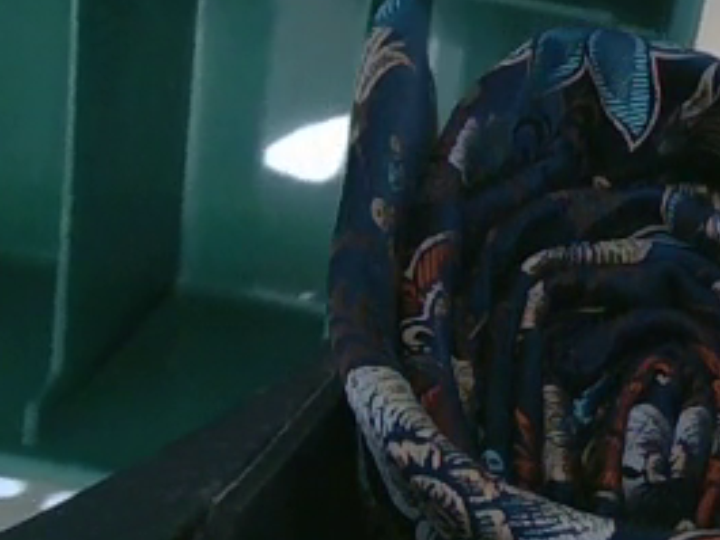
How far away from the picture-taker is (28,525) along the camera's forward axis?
9.3cm

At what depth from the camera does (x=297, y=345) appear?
325mm

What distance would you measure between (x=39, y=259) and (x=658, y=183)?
9.50 inches

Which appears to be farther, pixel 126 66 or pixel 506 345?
pixel 126 66

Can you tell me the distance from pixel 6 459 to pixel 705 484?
190mm

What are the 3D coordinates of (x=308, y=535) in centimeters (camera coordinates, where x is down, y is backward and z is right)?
(2.3, -11.0, -0.4)

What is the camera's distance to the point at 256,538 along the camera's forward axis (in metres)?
0.098

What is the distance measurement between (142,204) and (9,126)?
2.15 inches

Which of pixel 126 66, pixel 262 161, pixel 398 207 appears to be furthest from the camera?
pixel 262 161

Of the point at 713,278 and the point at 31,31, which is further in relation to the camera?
the point at 31,31

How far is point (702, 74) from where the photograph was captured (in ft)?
0.461

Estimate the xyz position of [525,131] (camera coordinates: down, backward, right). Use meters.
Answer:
(-0.017, -0.146, 0.021)

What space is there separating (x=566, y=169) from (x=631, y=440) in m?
0.040

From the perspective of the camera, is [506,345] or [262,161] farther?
[262,161]

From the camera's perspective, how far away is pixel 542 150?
14.8 centimetres

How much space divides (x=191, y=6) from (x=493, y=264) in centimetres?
19.4

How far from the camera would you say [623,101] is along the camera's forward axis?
0.146 metres

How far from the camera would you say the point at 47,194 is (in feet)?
1.139

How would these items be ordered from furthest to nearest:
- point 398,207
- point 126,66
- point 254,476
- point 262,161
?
point 262,161 → point 126,66 → point 398,207 → point 254,476

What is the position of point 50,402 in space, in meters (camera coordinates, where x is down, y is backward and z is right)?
(0.028, -0.288, -0.065)

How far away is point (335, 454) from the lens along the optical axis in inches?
4.60

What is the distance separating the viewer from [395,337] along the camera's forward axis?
4.66 inches

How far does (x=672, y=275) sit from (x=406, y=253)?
0.034 m
